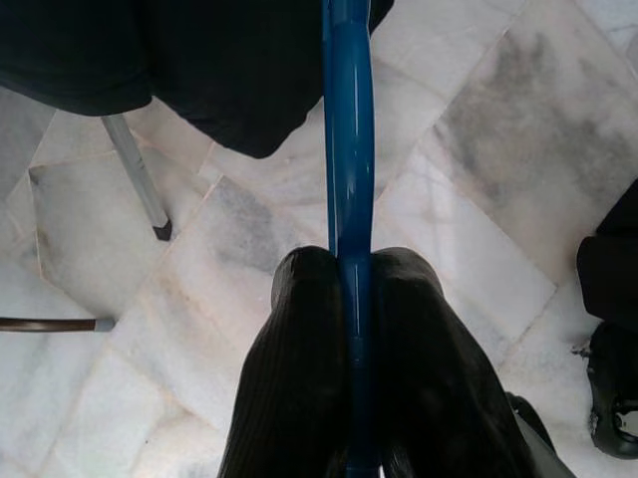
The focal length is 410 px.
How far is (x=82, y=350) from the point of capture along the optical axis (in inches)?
25.93

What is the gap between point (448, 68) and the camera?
0.653 m

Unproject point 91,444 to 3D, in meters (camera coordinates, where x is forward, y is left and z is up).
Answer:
(0.650, 0.384, -0.340)

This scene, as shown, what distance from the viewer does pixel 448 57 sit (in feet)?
2.147

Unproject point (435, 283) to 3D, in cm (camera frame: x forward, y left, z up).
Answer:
(7.6, -2.1, -0.9)

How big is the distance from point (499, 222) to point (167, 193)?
1.776 ft

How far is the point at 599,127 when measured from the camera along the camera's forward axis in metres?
0.626

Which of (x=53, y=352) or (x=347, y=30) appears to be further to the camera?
(x=53, y=352)

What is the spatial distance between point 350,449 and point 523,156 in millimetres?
663

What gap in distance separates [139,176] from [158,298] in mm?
214

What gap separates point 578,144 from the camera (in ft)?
2.054

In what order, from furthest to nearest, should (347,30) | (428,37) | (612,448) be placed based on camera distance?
1. (428,37)
2. (612,448)
3. (347,30)

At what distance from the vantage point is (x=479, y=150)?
25.08 inches

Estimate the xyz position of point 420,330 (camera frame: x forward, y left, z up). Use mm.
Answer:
(63, -15, -15)

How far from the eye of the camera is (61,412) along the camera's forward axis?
0.655 meters

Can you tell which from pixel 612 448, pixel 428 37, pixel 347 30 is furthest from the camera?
pixel 428 37

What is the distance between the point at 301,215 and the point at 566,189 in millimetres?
417

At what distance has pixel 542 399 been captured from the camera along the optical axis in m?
0.598

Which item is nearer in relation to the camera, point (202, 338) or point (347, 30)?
point (347, 30)

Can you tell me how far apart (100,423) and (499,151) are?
784 millimetres

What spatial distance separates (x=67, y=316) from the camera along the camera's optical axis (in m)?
0.666

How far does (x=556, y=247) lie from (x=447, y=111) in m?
0.274
